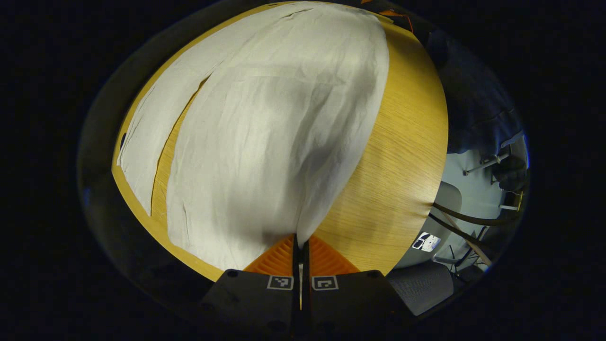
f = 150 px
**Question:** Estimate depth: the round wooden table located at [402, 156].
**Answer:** 14.2cm

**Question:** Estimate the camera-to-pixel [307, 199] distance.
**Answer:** 14.6cm

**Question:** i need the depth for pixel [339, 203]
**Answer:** 15.1cm

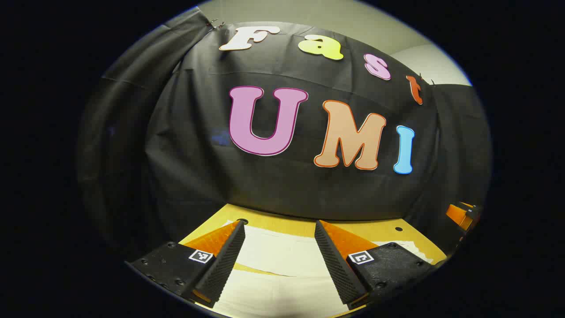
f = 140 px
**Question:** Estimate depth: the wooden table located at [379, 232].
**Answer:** 44.0cm

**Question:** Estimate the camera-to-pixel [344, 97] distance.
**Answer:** 46.9cm

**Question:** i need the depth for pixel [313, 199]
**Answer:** 58.9cm

